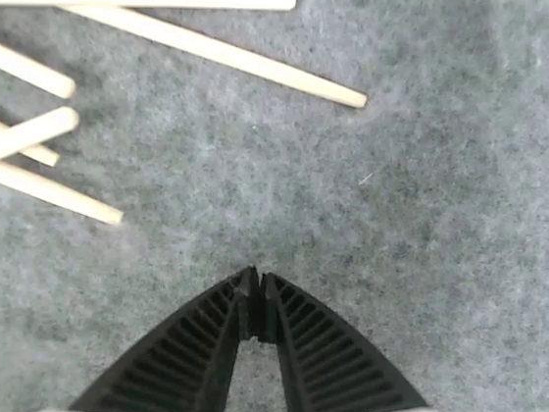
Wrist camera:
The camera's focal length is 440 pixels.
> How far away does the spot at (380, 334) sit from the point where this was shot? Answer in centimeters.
14.3 centimeters
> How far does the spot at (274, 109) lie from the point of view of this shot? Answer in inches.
5.1 inches
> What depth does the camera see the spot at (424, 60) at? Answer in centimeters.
13.7 centimeters
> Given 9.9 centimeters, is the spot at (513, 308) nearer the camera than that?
no
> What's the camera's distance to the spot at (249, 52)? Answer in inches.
5.0 inches
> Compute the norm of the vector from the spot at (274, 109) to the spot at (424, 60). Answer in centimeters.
4.9 centimeters
